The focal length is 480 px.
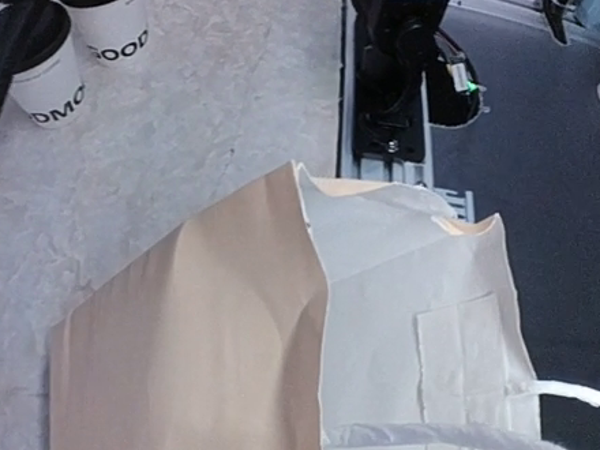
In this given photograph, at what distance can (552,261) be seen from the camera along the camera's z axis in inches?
16.72

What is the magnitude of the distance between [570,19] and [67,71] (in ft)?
2.150

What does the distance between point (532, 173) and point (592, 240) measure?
0.094m

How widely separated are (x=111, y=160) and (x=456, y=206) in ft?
1.071

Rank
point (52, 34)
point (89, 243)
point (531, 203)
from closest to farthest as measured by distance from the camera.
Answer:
point (52, 34)
point (89, 243)
point (531, 203)

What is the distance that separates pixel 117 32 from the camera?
425 millimetres

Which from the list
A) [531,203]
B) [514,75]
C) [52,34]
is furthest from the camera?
[514,75]

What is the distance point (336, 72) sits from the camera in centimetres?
49.4

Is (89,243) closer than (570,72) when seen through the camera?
Yes

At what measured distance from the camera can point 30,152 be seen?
16.79 inches

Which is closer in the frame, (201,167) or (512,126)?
(201,167)

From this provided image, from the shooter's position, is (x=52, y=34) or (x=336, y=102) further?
(x=336, y=102)

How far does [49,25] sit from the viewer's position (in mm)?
345

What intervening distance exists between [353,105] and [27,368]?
1.269 feet

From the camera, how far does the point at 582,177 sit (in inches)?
18.50

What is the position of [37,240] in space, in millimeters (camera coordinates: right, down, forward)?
(-235, 11, 390)

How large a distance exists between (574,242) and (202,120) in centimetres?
39.0

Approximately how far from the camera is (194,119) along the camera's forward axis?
45.5 cm

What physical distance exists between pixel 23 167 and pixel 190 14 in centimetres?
25.7

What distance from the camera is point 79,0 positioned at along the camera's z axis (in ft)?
1.226

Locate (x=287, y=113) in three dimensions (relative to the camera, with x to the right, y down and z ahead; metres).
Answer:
(-0.012, -0.109, 0.466)

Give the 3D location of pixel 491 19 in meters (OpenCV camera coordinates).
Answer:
(0.252, -0.269, 0.560)

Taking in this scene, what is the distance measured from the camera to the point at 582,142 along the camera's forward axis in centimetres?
49.1
